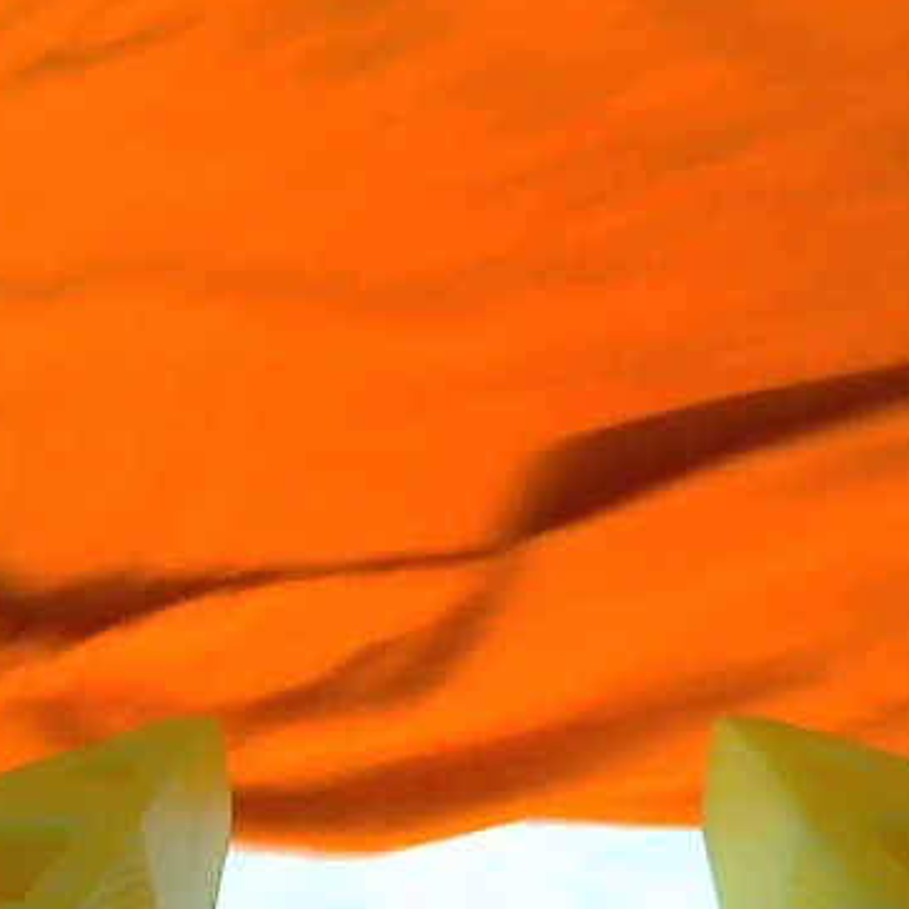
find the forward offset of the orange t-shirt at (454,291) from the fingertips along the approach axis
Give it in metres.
0.140
